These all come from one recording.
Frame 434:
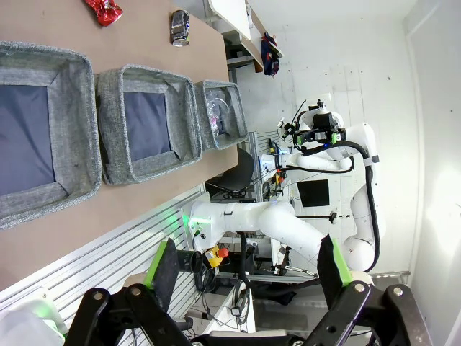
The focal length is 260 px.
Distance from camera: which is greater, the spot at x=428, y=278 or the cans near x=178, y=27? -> The spot at x=428, y=278, I'd say.
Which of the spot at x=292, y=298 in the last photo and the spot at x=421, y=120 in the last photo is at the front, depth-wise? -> Pretty sure it's the spot at x=421, y=120 in the last photo.
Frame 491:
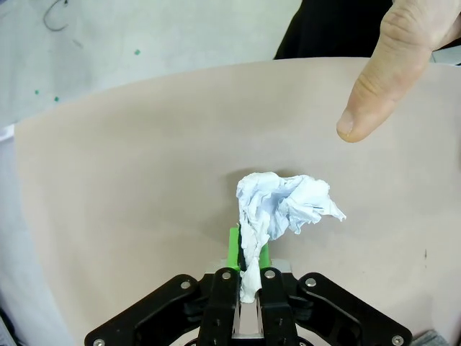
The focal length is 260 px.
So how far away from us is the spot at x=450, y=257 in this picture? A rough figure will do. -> The spot at x=450, y=257 sits about 0.2 meters away.
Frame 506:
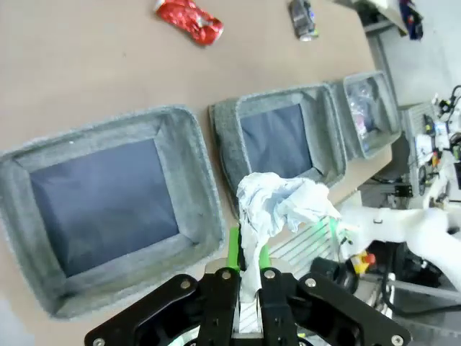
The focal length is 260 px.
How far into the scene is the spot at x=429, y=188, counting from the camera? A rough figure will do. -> Close to 1.6 meters.
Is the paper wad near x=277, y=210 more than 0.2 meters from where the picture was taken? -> no
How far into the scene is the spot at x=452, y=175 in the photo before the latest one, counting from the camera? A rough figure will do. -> 0.2 meters or so.
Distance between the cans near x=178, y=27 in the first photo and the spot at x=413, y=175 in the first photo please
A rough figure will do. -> Straight line: 3.5 meters.
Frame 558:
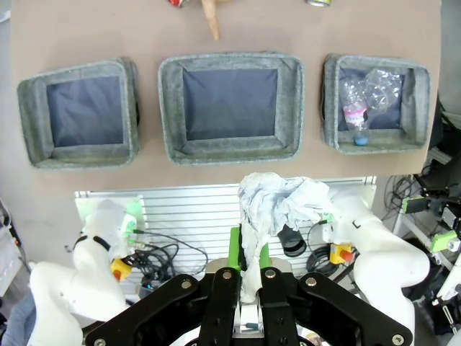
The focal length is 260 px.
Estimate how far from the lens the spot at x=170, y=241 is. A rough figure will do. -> Around 0.9 meters.
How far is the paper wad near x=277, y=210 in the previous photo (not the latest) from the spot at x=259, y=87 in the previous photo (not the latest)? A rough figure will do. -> 0.4 meters or so.
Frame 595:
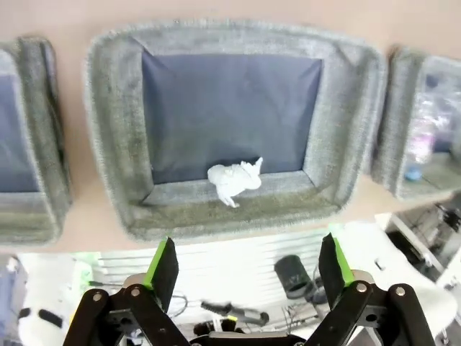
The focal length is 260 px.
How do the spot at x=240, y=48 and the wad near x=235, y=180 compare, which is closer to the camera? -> Closer: the spot at x=240, y=48
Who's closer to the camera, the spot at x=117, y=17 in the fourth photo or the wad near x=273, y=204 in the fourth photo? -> The wad near x=273, y=204 in the fourth photo is closer.
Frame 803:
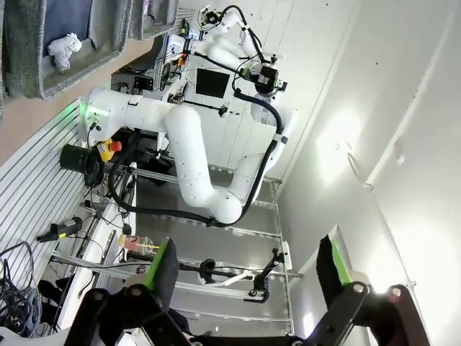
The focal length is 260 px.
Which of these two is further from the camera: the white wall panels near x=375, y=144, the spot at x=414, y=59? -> It's the white wall panels near x=375, y=144.
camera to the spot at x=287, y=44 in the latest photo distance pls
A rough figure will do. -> About 3.1 meters from the camera.
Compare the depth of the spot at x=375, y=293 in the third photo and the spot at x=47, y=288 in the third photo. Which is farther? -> It's the spot at x=375, y=293 in the third photo.
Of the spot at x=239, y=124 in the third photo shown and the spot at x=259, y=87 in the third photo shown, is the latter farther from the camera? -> yes
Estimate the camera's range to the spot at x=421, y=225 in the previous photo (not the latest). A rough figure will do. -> 2.1 meters or so.
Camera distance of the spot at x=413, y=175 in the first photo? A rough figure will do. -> Somewhere near 3.0 meters.
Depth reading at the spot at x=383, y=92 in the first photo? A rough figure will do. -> About 2.9 meters.
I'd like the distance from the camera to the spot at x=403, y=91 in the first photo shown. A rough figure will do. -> I'd say 2.8 meters.
